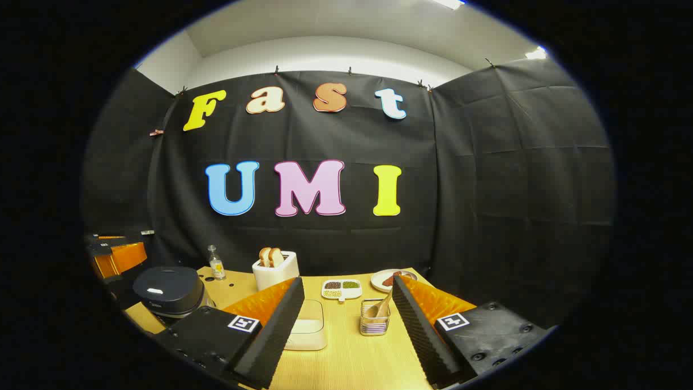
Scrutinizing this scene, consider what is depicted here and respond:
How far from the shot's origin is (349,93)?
102.0cm

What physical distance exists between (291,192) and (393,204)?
571 millimetres

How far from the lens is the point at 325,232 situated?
0.909 m

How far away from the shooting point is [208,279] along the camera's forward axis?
1.904ft

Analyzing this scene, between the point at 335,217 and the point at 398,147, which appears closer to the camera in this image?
the point at 335,217

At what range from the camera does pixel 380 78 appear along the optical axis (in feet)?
3.654

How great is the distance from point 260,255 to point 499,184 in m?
1.234

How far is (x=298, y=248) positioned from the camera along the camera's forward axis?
0.872 m

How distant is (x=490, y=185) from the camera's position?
80.1 cm

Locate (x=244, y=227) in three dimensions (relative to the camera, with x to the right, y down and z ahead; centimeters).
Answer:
(-54.5, 19.7, 84.8)

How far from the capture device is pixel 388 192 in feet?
3.330

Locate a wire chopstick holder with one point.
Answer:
(375,321)

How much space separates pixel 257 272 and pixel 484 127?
58.62 inches

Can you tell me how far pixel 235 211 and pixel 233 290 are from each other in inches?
18.31

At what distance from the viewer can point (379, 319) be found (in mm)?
346

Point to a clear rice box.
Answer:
(308, 324)

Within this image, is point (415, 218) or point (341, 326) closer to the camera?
point (341, 326)

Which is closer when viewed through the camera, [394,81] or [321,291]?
[321,291]

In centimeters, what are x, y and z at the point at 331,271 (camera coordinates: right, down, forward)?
(-8.2, 47.2, 89.8)
